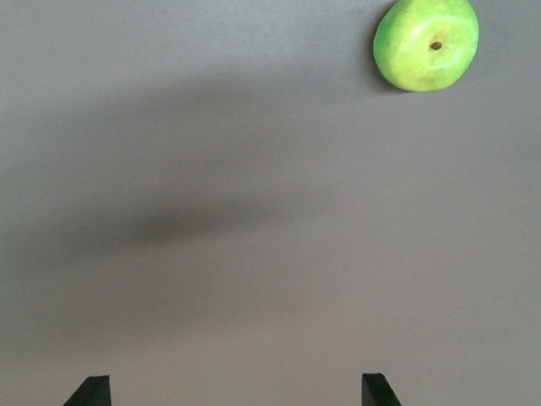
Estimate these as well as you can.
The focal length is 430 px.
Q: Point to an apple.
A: (426,41)
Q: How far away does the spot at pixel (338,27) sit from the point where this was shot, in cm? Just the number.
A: 39.7
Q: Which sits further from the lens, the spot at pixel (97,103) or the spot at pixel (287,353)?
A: spot at pixel (287,353)
